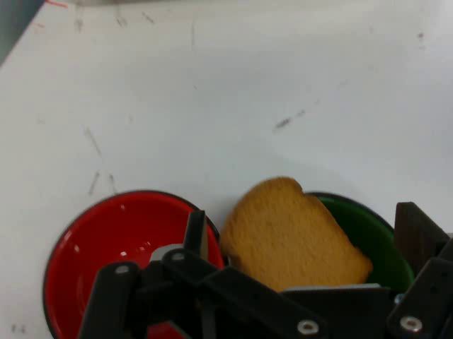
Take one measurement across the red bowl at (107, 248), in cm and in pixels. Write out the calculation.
True size: about 13.5 cm
Edge pixels: (44, 307), (168, 194)
Size in the image = sqrt((168 - 44)^2 + (307 - 194)^2) = 168 px
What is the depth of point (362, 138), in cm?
46.7
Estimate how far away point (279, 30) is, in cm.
54.2
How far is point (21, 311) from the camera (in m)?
0.39
